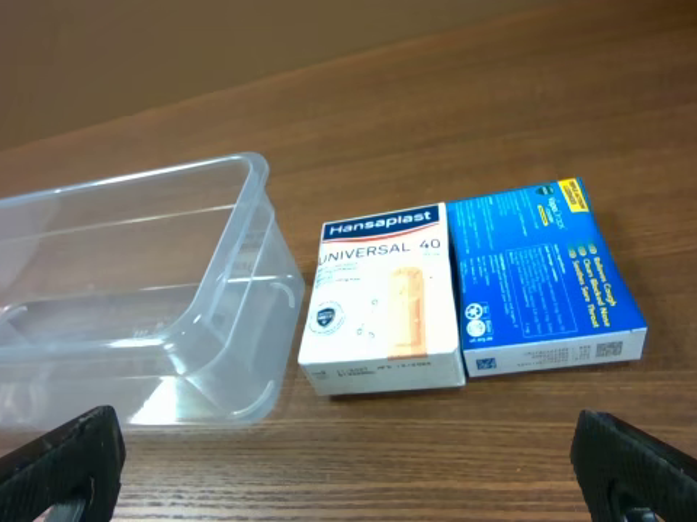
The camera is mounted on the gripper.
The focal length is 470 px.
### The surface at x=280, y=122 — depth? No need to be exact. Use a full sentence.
Looking through the camera, the surface at x=280, y=122 is about 20 inches away.

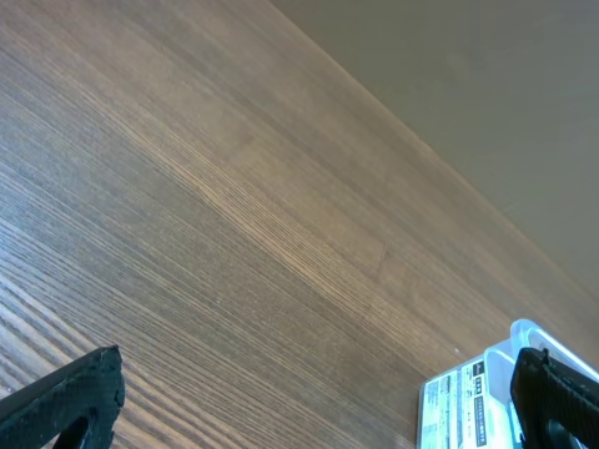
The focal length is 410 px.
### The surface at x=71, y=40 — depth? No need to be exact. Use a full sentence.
Looking through the camera, the surface at x=71, y=40 is about 12 inches away.

